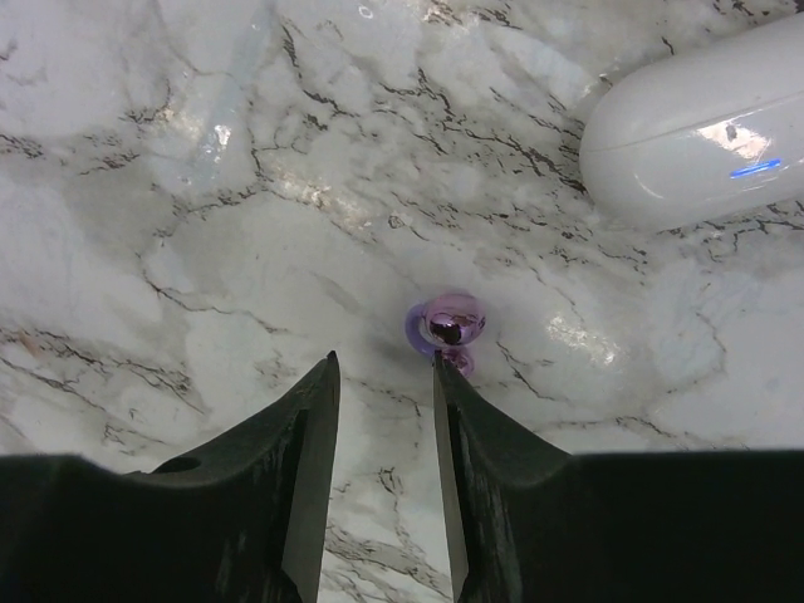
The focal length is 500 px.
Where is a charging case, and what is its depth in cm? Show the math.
Position in the image: (694, 141)
Endpoints: (682, 55), (723, 215)
Size in pixels = sqrt((723 - 682)^2 + (215 - 55)^2) = 165 px
Actual size: about 3.8 cm
Distance from the camera = focal length * actual size / size in pixels = 500 * 3.8 / 165 = 11.5 cm
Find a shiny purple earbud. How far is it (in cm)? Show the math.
Position in the image: (445, 323)
Endpoints: (432, 357), (464, 294)
Size in pixels = sqrt((464 - 432)^2 + (357 - 294)^2) = 71 px
Actual size: about 2.3 cm
Distance from the camera = focal length * actual size / size in pixels = 500 * 2.3 / 71 = 16.2 cm
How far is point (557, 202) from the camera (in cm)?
14.2
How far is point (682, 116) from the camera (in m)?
0.108
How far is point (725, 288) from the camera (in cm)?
14.3
